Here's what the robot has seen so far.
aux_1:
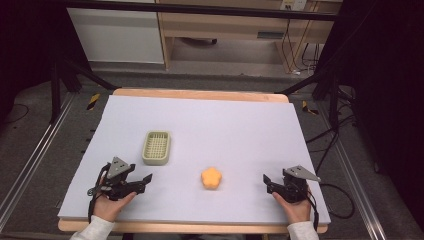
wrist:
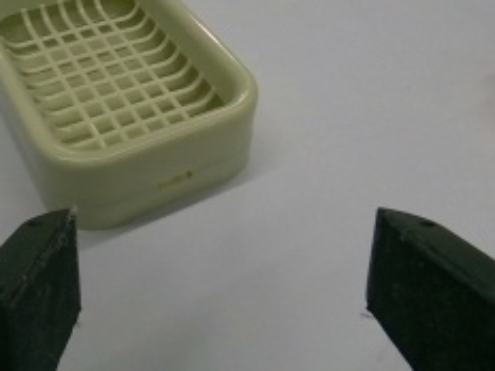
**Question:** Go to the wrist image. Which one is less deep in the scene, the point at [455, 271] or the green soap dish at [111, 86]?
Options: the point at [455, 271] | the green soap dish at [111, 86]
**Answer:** the point at [455, 271]

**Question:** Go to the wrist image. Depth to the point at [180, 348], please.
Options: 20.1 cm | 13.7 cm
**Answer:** 13.7 cm

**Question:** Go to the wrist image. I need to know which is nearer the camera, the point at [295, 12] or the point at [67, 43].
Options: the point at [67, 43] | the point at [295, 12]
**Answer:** the point at [67, 43]

